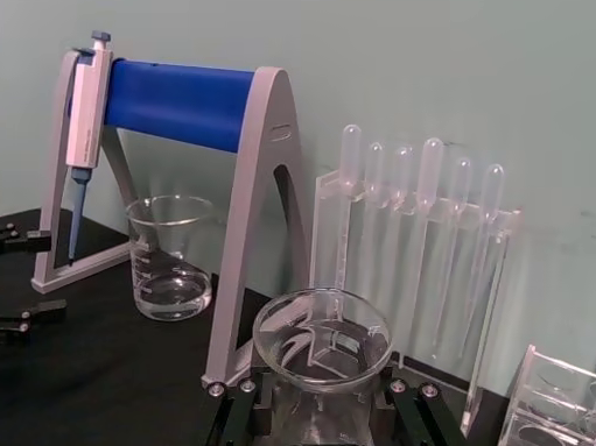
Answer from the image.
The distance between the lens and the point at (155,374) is 0.42 m.
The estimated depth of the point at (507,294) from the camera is 0.39 m.
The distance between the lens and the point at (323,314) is 0.17 m.
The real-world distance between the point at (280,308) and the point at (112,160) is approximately 0.49 m.
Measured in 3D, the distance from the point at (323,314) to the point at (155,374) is 0.31 m.
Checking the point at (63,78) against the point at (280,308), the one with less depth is the point at (280,308).
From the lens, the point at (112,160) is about 0.58 m away.
